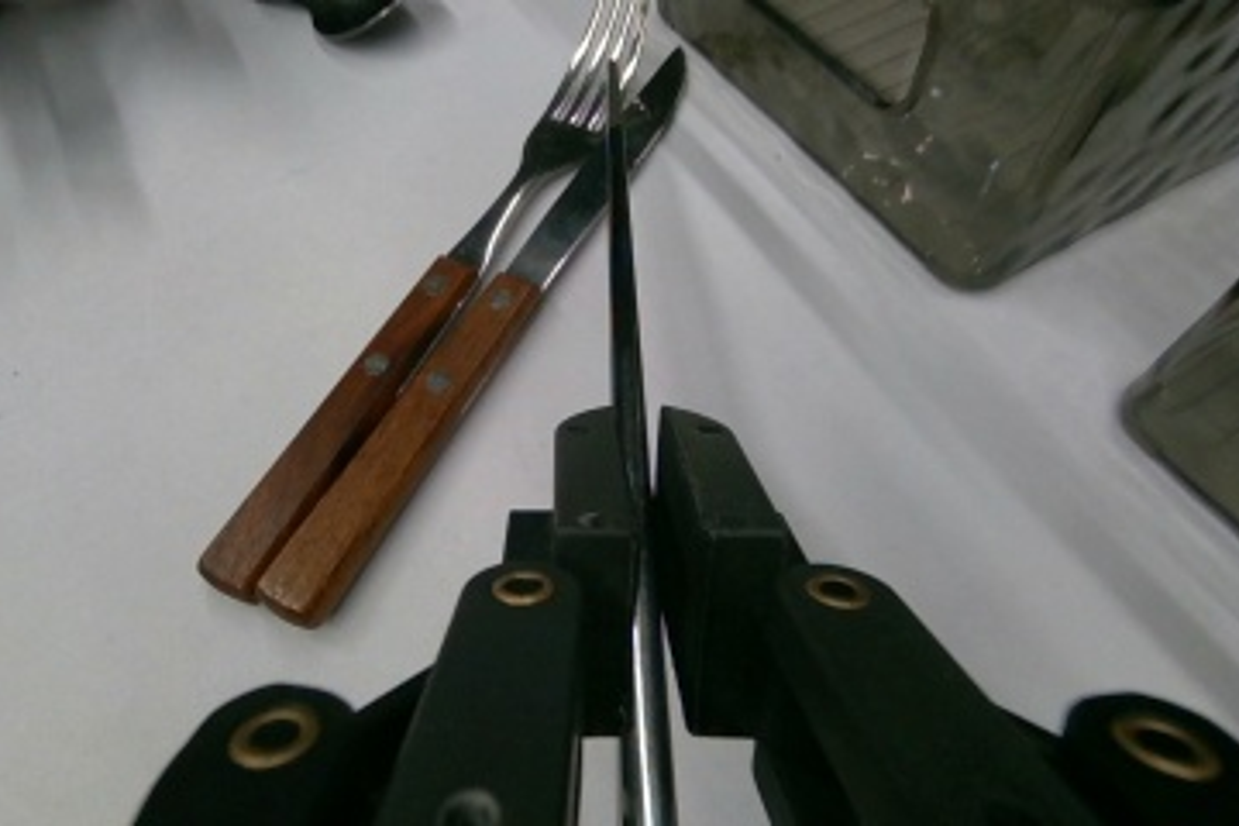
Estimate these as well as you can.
Along the camera's viewing axis, the handle @ (314, 569) is 15.5 cm out.
Along the camera's viewing axis, the tan-handled utensil @ (304, 469) is 16.9 cm out.
From the image, the width of the handle @ (314, 569) is estimated at 1.4 cm.
The longest measurement of the handle @ (314, 569) is around 9.5 cm.
